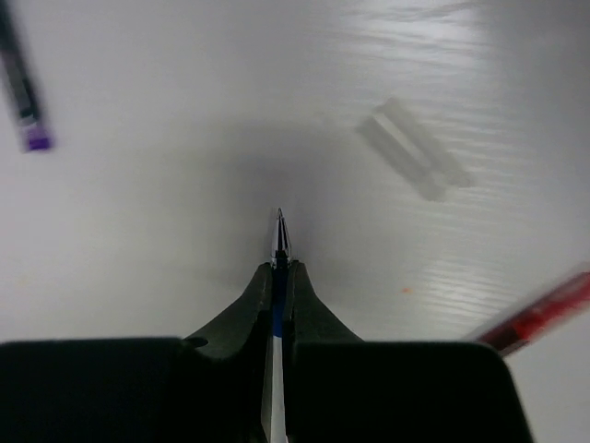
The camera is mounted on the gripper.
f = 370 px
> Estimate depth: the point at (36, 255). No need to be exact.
17 cm
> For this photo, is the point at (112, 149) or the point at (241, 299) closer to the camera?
the point at (241, 299)
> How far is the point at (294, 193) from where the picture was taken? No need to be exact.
14 cm
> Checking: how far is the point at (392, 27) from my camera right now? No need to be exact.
12 cm
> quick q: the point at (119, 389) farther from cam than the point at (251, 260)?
no
